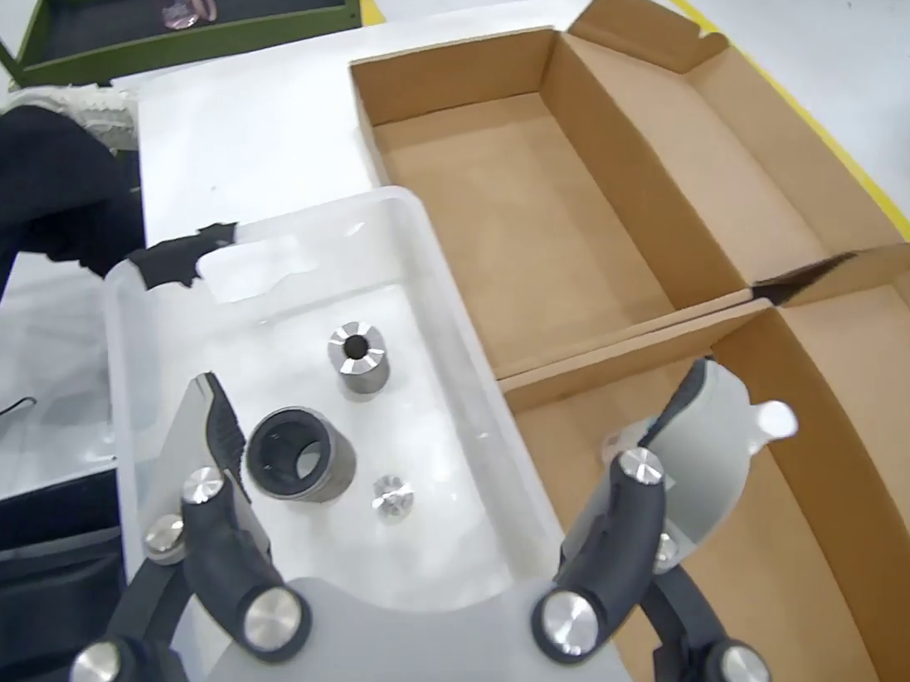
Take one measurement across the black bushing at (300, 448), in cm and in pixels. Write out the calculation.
Real size ≈ 5.0 cm
Opposite edges: (296, 500), (304, 409)
Size in the image = √((304 - 296)² + (500 - 409)²) = 91 px
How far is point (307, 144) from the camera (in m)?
0.40
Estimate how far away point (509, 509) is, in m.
0.23
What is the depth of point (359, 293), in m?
0.33
